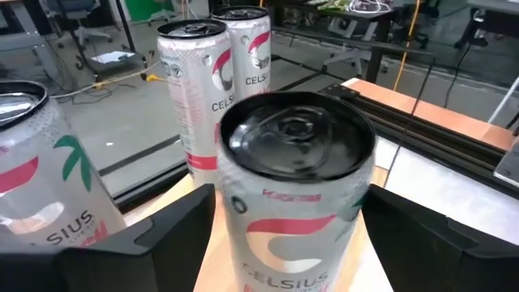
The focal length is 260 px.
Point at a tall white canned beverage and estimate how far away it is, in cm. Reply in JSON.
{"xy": [193, 44], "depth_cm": 18.7}
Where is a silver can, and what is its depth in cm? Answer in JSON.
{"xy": [246, 19], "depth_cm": 23.2}
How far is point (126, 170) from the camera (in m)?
1.591
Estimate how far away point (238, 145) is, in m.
0.087
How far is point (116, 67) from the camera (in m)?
2.734
